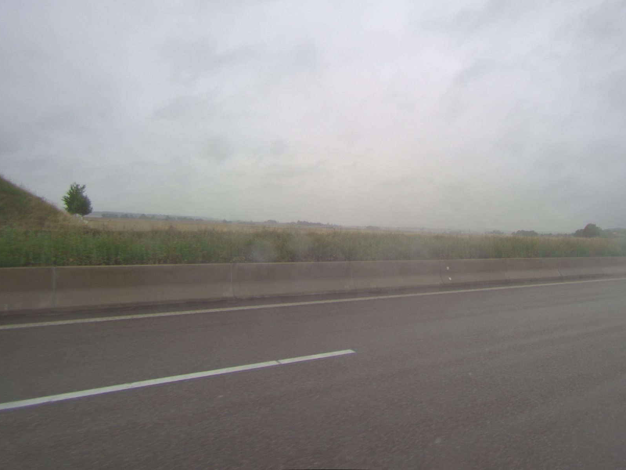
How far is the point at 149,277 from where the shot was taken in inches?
338

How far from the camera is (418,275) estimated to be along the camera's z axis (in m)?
12.2

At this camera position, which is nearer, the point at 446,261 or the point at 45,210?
the point at 446,261

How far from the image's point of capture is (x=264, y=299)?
31.5 ft

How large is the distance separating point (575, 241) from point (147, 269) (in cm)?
1881

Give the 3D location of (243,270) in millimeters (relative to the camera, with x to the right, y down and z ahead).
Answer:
(-1711, 828, 9562)

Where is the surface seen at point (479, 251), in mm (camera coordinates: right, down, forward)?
(6301, 593, 14324)

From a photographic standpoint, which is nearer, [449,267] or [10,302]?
[10,302]

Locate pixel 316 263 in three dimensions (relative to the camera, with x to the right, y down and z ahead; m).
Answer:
(0.12, 0.76, 10.60)

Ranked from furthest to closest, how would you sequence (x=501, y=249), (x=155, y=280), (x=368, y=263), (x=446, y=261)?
1. (x=501, y=249)
2. (x=446, y=261)
3. (x=368, y=263)
4. (x=155, y=280)

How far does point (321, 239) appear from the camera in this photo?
11445 millimetres

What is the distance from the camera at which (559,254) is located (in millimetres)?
16250

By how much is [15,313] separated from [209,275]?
3.60 m

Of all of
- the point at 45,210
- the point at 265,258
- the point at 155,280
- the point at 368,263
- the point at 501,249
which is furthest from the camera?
the point at 45,210

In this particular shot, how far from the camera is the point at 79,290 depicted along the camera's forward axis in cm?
796

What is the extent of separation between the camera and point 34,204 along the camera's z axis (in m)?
34.3

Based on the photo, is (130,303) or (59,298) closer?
(59,298)

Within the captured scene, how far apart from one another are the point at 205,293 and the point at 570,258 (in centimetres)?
1617

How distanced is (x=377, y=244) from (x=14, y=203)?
34.1 metres

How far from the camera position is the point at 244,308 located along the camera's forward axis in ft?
31.1

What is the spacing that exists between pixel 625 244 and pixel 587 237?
2.87m

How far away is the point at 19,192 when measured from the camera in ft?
115

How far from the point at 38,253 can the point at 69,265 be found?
2.15 feet
